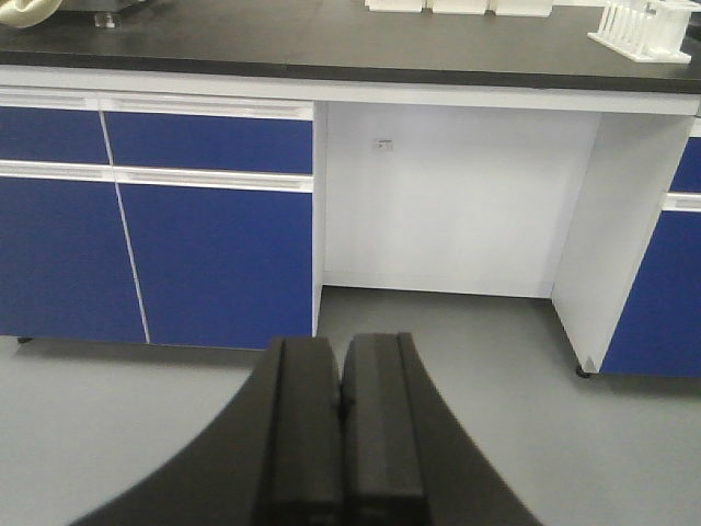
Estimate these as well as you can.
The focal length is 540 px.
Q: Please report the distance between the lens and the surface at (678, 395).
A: ~1276 mm
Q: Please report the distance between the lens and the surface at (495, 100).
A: ~918 mm
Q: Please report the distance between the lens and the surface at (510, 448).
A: ~1137 mm
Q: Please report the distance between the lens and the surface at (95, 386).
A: ~1259 mm
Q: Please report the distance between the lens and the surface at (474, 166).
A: ~1363 mm
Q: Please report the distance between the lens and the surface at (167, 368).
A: ~1307 mm
